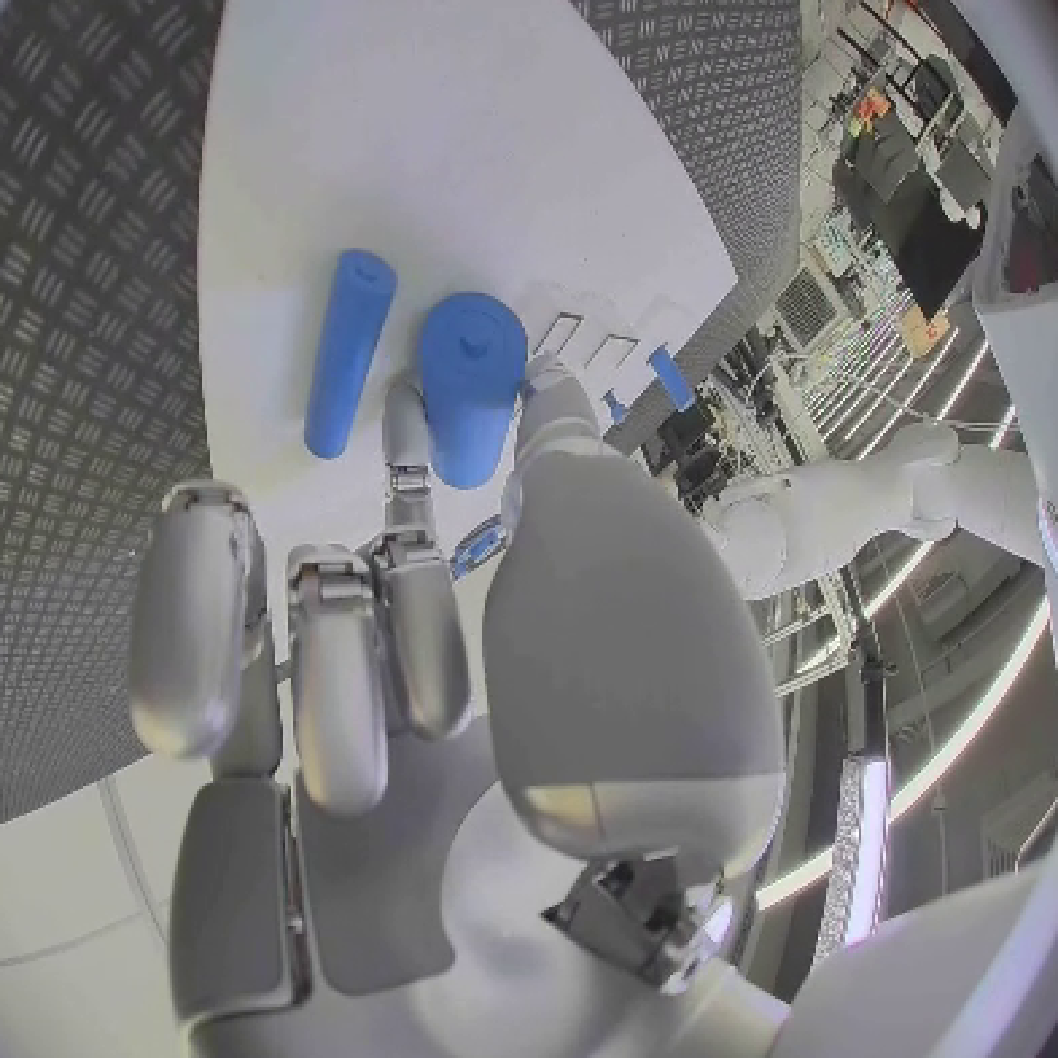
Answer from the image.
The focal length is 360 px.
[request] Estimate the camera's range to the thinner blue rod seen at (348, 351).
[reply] Approx. 7.9 centimetres
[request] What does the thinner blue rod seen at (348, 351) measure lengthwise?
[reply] Approx. 4.9 centimetres
